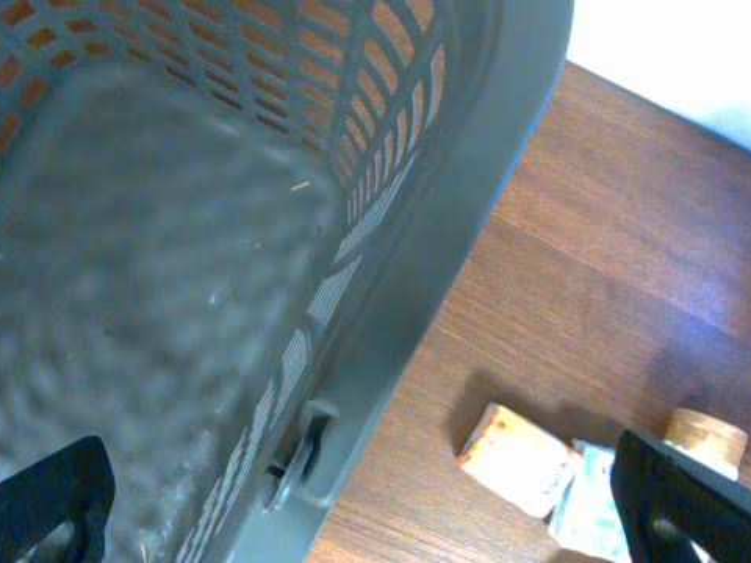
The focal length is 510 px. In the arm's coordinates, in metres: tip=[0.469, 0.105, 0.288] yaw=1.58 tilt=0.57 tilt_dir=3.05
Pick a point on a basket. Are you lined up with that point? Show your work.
Basket: at (146, 235)
Where the gripper would land: (355, 437)
Gap right in the picture ≈ -0.142 m
Gap up in the picture ≈ 0.095 m
Picture right, in the arm's axes = (cos(yaw), sin(yaw)) = (cos(1.58), sin(1.58)) = (-0.009, 1.000)
Picture up, in the arm's axes = (-sin(yaw), cos(yaw)) = (-1.000, -0.009)
Move = gap right * picture right + gap up * picture up = -0.142 * (-0.009, 1.000) + 0.095 * (-1.000, -0.009) = (-0.094, -0.143) m
Target = tip + move = (0.469, 0.105) + (-0.094, -0.143) = (0.375, -0.038) m
Distance to move = sqrt((-0.094)^2 + (-0.143)^2) = 0.171 m
Lined up (within 0.02 m)? 0.171 >= 0.02, so no
